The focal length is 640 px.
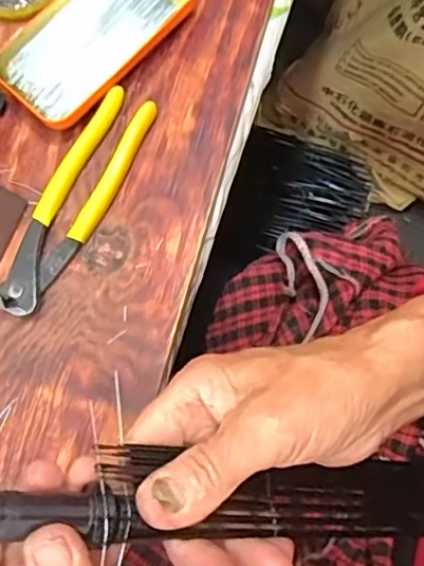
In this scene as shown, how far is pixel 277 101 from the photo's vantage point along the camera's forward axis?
3.855ft

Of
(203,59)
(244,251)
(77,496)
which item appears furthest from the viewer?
(244,251)

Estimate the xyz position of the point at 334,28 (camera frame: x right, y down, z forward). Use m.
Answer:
(0.217, -0.453, 1.149)

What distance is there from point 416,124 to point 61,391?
84.1cm

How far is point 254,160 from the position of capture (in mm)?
1084

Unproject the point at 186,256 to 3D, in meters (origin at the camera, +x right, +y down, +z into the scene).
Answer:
(-0.017, -0.017, 0.411)

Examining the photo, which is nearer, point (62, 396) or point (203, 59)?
point (62, 396)

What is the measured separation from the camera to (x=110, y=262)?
411 mm

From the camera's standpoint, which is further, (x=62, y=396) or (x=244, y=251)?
(x=244, y=251)

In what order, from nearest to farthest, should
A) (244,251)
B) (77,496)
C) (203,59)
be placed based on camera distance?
1. (77,496)
2. (203,59)
3. (244,251)

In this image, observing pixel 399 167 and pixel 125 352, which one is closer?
pixel 125 352

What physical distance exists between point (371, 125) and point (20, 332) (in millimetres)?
845

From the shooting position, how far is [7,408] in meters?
0.389

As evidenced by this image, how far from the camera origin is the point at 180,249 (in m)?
0.411

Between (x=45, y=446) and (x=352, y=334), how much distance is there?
0.206 metres

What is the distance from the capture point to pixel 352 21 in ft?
3.684

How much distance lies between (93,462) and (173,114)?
0.265m

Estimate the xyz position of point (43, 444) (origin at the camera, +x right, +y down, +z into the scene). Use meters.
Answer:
(-0.102, 0.098, 0.383)

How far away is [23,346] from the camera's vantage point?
0.400 m

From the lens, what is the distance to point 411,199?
1192mm

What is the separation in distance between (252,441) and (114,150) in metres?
0.251

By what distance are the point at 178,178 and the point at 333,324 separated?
0.699ft

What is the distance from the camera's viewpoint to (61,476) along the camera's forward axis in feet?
0.815
